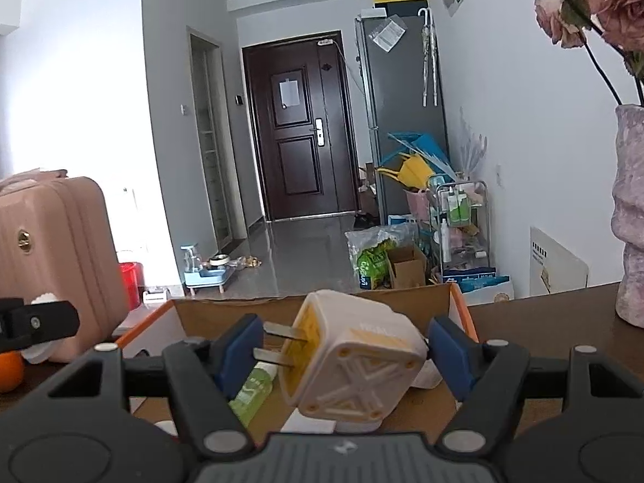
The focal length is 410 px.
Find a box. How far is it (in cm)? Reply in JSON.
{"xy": [407, 264], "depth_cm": 211.6}
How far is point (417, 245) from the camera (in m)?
2.46
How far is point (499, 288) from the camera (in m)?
1.53
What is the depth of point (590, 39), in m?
0.72
